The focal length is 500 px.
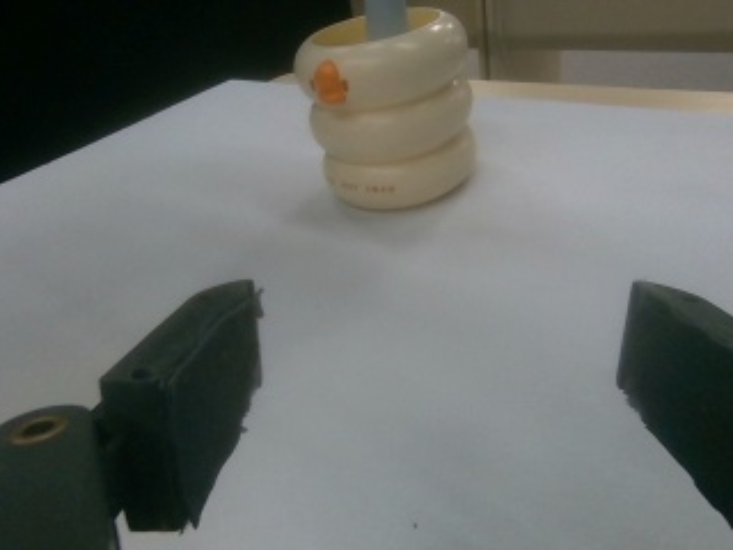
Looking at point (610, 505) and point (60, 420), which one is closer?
point (60, 420)

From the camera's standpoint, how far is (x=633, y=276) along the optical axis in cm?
23.0

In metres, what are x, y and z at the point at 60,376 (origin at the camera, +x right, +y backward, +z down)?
(-0.151, -0.253, 0.051)

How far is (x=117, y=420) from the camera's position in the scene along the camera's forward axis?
6.7 cm

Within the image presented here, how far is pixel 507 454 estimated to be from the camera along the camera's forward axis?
0.173 metres

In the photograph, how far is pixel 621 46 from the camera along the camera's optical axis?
58.71 inches

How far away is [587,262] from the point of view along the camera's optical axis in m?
0.244

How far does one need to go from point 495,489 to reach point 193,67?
764 mm

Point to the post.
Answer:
(388, 12)

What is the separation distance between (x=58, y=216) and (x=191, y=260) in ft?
0.538

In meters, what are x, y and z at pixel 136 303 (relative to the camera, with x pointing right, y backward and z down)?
(-0.131, -0.290, 0.016)

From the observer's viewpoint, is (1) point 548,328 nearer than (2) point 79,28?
Yes

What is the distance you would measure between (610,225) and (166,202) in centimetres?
31.3

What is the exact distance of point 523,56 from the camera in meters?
1.697

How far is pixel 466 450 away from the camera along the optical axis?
17.8cm

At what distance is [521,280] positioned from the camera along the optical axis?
242 mm

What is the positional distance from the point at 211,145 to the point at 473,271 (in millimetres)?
311
